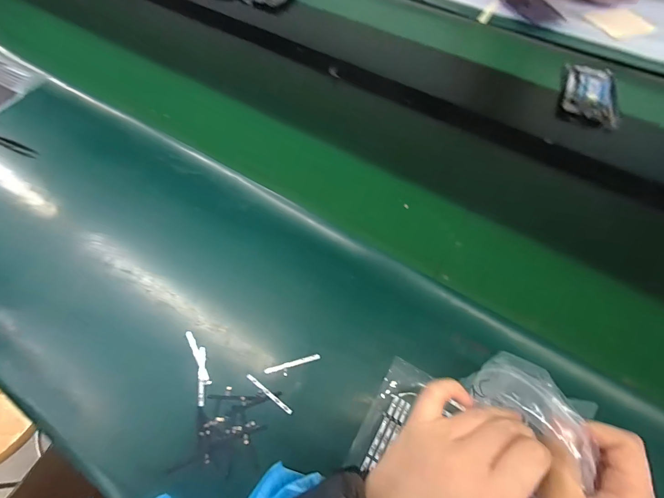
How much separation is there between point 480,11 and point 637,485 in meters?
0.871

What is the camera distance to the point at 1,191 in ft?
1.582

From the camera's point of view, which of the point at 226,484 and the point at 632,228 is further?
the point at 632,228

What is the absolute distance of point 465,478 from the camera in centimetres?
20.0

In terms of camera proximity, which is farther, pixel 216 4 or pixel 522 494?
pixel 216 4

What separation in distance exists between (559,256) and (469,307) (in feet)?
1.839

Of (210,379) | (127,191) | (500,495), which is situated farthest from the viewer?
(127,191)

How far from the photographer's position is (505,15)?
0.733 meters

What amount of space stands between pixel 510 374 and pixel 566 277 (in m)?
0.679

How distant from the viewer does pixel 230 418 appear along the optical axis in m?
0.336

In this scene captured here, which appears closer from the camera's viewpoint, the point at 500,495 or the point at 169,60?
the point at 500,495

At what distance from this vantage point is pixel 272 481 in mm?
252

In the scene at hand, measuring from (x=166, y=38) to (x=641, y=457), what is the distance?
2.869 feet

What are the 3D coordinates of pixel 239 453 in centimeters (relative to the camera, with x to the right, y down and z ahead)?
(-8.9, 19.7, 32.1)

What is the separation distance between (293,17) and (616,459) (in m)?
0.908

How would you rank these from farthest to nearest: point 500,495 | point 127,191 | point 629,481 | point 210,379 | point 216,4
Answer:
point 216,4, point 127,191, point 210,379, point 629,481, point 500,495

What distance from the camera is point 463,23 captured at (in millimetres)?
725

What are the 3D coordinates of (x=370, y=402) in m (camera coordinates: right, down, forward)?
(0.040, 0.159, 0.345)

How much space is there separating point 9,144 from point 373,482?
68.2 cm

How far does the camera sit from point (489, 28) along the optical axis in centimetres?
71.7

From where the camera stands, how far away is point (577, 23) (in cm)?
70.6

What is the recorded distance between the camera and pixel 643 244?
66.6cm

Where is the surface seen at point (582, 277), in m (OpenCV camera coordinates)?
(0.565, 0.065, 0.750)
